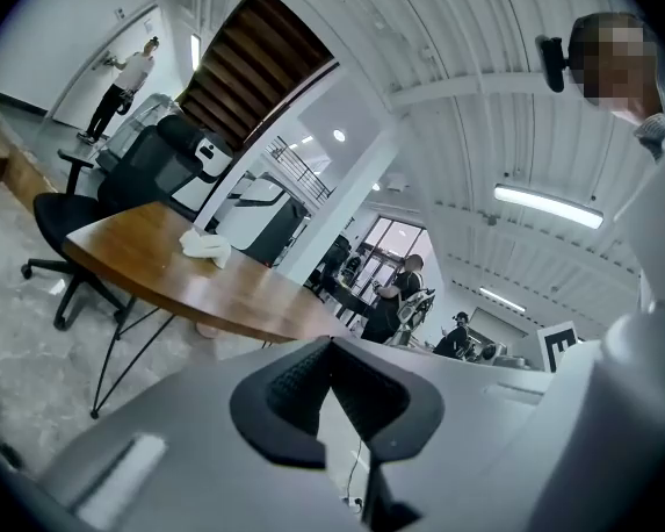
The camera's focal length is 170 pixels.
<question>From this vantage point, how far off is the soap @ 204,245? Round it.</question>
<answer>45 centimetres</answer>
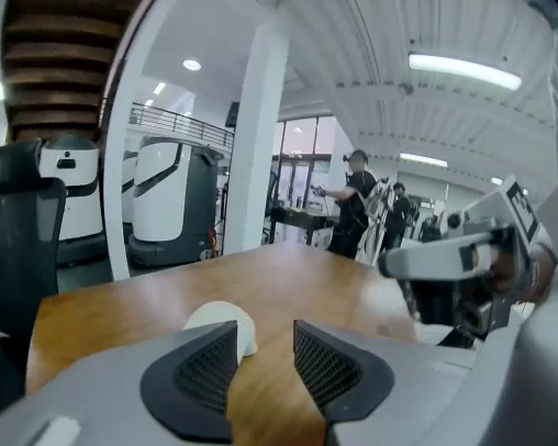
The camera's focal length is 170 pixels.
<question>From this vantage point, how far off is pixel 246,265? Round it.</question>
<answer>52 centimetres</answer>
